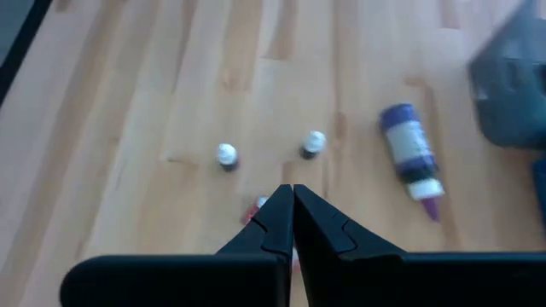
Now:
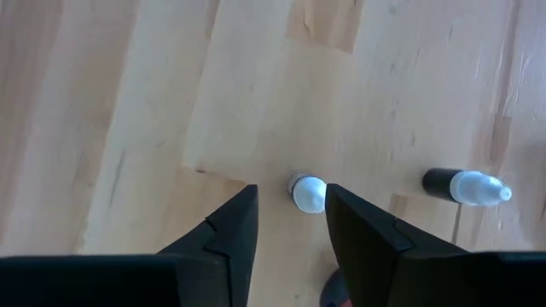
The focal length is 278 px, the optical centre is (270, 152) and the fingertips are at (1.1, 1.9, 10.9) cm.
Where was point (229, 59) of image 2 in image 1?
[184, 102]
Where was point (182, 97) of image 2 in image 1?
[160, 123]
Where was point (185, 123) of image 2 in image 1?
[162, 136]
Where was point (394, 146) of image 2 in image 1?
[280, 135]
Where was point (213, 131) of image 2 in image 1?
[177, 139]
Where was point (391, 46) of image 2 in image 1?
[272, 87]
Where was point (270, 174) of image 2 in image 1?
[210, 157]
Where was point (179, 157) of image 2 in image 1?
[158, 155]
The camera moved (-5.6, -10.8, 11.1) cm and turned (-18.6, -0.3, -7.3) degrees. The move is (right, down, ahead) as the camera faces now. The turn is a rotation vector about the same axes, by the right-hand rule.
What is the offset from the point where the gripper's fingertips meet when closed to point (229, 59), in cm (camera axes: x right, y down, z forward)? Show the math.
Match in image 1: (184, 102)
Lens distortion: small
Corrected for the turn = (184, 102) rotated by (18.6, 0.3, 7.3) degrees = (189, -13)
Disparity in y = -13 - 59 = -72 px
Pixels from centre = -13 - 152 = -165 px
Depth = (focal length · move down - pixels from centre · move ahead) / disparity = (278 · (-10.8) - (-165) · 11.1) / (-72) = (-3002.4 - (-1831.5)) / (-72) = -1170.9 / (-72) = 16.3 cm
Right of the camera = (x - centre x) · depth / focal length = (229 - 270) · 16.3 / 278 = -2.4 cm
Down from the camera = (y - centre y) · depth / focal length = (59 - 152) · 16.3 / 278 = -5.5 cm
From the fingertips = (right, down, depth) - fingertips = (-2.4, -5.5, 16.3) - (1.1, 1.9, 10.9) = (-3.5, -7.4, 5.4) cm
If I closed now, would that point be between the fingertips? no
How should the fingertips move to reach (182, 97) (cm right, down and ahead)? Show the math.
Match in image 1: (160, 123)
Lens distortion: small
Corrected for the turn = (160, 123) rotated by (18.6, 0.3, 7.3) degrees = (162, 10)
Disparity in y = 10 - 97 = -87 px
Pixels from centre = 10 - 152 = -142 px
Depth = (focal length · move down - pixels from centre · move ahead) / disparity = (278 · (-10.8) - (-142) · 11.1) / (-87) = (-3002.4 - (-1576.2)) / (-87) = -1426.2 / (-87) = 16.4 cm
Right of the camera = (x - centre x) · depth / focal length = (182 - 270) · 16.4 / 278 = -5.2 cm
Down from the camera = (y - centre y) · depth / focal length = (97 - 152) · 16.4 / 278 = -3.2 cm
From the fingertips = (right, down, depth) - fingertips = (-5.2, -3.2, 16.4) - (1.1, 1.9, 10.9) = (-6.3, -5.1, 5.5) cm
If I closed now, would that point be between the fingertips? no
